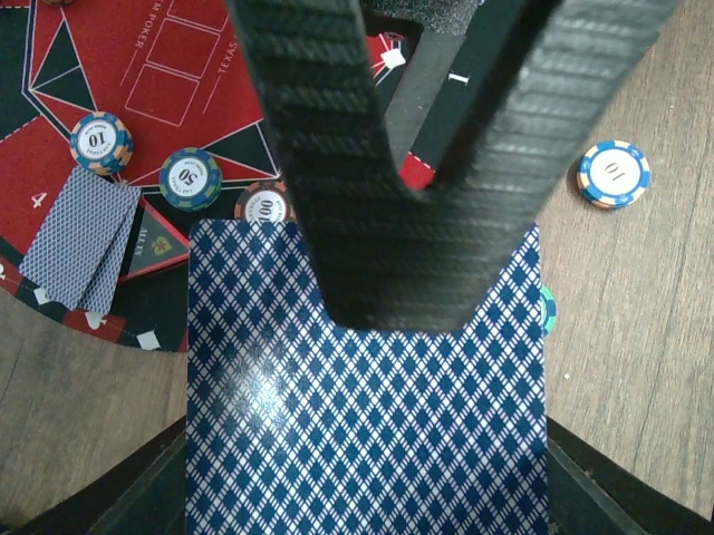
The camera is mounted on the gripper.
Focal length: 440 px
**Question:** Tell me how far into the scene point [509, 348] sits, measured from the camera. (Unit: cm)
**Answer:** It's 7.2 centimeters away.

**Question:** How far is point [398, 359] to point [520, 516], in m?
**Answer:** Approximately 0.031 meters.

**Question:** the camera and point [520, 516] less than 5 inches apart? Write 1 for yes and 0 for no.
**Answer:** 1

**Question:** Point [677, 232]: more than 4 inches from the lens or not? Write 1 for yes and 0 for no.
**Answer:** 1

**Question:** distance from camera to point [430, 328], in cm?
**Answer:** I'd estimate 5.1 centimeters.

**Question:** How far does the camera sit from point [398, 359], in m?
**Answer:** About 0.074 meters from the camera.

